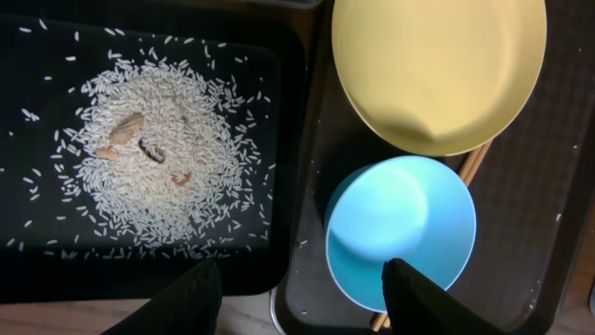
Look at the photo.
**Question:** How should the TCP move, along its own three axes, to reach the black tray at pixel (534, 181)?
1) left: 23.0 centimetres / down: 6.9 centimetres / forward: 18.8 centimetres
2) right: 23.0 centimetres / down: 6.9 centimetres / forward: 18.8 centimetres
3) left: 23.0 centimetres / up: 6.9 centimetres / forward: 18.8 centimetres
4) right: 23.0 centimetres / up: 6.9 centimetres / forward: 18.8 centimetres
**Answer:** 2) right: 23.0 centimetres / down: 6.9 centimetres / forward: 18.8 centimetres

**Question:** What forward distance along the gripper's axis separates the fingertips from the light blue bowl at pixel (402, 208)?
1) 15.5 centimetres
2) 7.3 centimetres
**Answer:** 1) 15.5 centimetres

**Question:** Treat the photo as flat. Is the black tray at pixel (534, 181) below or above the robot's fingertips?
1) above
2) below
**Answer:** 1) above

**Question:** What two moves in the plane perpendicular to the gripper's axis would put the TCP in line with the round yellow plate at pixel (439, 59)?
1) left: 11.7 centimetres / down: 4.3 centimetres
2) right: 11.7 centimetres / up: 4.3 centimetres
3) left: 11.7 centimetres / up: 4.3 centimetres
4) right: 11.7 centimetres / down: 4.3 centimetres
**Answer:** 2) right: 11.7 centimetres / up: 4.3 centimetres

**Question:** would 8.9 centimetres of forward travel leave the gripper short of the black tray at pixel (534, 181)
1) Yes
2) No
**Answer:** 1) Yes

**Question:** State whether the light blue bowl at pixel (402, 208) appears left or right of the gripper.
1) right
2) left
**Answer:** 1) right

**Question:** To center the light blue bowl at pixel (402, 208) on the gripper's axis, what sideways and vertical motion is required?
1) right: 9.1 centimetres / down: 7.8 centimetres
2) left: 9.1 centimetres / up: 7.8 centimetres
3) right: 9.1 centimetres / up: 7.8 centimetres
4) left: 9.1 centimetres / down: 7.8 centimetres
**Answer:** 1) right: 9.1 centimetres / down: 7.8 centimetres

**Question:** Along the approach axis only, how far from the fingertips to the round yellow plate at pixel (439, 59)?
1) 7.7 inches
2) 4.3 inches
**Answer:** 1) 7.7 inches

